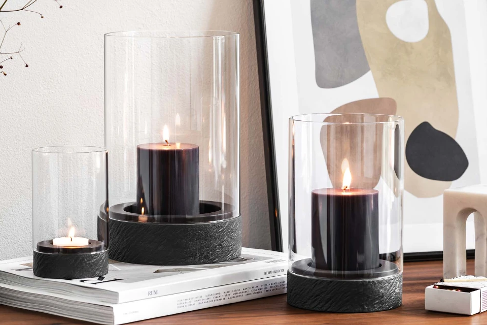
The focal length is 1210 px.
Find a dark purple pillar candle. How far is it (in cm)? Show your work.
Location: (345, 228)
Edges: (342, 189), (347, 270)
Size in the image = √((347 - 342)² + (270 - 189)²) = 81 px
Real size ≈ 9.2 cm
Depth = focal length · real size / size in the image = 1210 · 9.2 / 81 = 137.4 cm
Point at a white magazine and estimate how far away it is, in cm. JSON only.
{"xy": [140, 277], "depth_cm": 140.0}
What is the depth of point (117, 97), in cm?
153.3
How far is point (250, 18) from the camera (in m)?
1.745
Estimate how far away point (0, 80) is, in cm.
161.5
